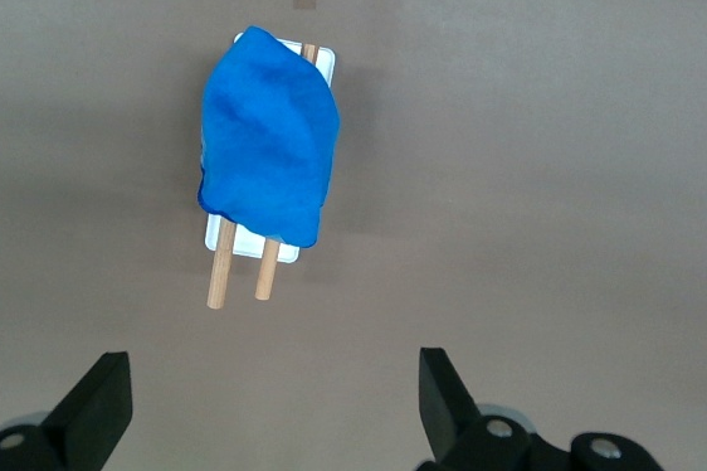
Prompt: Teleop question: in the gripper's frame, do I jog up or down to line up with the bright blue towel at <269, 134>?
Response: up

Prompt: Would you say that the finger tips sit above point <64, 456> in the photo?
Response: yes

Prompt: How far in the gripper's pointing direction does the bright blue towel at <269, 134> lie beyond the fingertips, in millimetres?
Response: 223 mm

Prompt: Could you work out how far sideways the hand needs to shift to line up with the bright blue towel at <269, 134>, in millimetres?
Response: 20 mm to the left

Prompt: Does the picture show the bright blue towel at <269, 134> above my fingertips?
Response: yes

